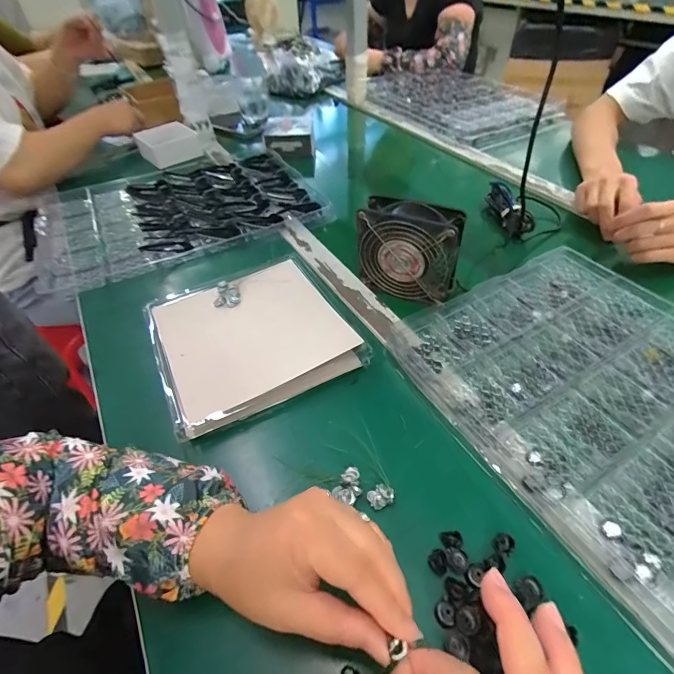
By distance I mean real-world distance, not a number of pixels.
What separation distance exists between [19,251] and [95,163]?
257mm

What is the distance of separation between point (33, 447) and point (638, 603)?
446mm

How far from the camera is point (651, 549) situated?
277mm

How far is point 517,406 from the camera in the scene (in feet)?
1.186

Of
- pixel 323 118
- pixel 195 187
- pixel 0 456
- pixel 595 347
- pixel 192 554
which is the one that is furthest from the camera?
pixel 323 118

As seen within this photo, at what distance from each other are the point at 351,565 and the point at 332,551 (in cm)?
1.1

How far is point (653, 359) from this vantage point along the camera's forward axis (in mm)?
399

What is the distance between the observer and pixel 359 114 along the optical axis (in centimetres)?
112.2

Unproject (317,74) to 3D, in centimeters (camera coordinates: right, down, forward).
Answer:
(-6.7, -89.3, 129.3)

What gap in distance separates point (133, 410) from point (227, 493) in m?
0.252

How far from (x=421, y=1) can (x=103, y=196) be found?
1.320 meters

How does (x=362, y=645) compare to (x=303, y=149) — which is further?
(x=303, y=149)

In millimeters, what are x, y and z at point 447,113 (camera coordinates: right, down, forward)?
(277, -558, 951)

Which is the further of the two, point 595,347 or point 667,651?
point 595,347

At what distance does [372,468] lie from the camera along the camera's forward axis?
0.342m

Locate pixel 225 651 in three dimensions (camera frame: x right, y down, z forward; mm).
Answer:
(-81, 227, 274)

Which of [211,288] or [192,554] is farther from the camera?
[211,288]

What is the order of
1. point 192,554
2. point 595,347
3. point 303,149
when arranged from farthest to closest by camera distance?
point 303,149, point 595,347, point 192,554

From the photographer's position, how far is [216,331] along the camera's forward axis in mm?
478

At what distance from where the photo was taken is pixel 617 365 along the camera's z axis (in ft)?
1.303

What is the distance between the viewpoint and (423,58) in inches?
49.70

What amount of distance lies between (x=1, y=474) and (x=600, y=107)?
1.102 m

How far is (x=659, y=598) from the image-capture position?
10.25 inches
